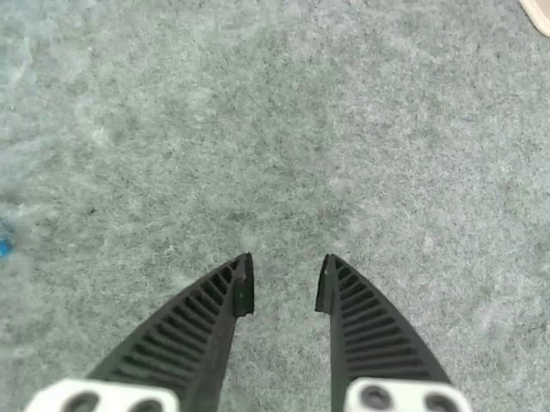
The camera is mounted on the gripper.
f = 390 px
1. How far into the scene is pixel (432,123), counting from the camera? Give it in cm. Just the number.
22.4
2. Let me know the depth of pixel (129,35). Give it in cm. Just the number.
18.8
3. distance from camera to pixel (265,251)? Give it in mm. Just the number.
184
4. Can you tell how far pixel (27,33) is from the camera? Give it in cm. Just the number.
17.7
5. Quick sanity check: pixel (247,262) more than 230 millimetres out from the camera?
No
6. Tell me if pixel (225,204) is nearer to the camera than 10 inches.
Yes
